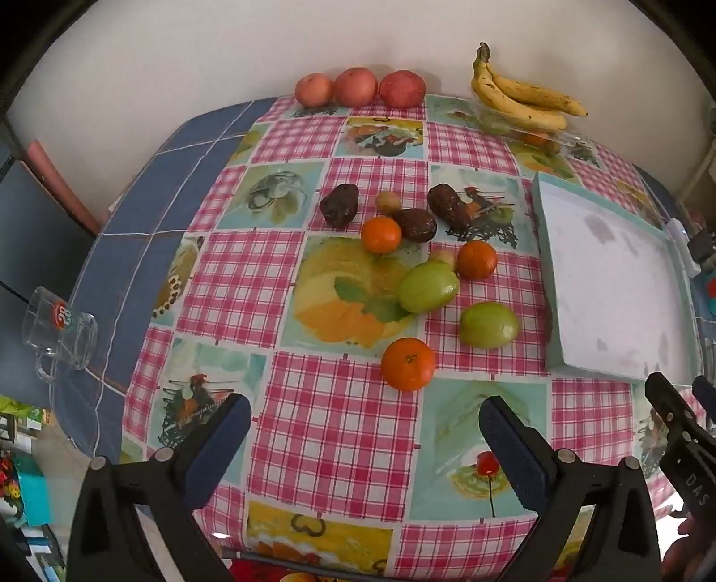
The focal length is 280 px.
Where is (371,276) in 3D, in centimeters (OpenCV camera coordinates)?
(0.8, -3.4, 24.5)

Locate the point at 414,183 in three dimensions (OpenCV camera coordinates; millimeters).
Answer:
(60, -150, 286)

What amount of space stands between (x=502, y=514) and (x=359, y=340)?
190mm

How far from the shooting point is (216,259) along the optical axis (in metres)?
0.266

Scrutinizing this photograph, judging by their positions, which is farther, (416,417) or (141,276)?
(141,276)

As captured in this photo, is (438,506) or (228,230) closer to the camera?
(438,506)

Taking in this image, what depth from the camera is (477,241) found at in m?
0.222

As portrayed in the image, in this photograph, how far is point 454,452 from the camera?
0.180m

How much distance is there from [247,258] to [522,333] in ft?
0.906

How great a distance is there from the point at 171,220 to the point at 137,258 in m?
0.074

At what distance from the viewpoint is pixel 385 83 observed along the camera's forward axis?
0.326 meters

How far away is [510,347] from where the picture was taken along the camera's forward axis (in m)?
0.211

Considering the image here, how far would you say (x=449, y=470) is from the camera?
0.174 metres

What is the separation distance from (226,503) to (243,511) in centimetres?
1.7

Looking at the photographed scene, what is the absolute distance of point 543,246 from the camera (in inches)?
8.83

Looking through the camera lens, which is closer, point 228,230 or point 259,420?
point 259,420

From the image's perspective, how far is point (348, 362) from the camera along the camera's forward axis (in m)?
0.216

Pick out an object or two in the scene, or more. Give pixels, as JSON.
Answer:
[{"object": "glass mug", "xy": [61, 334]}]
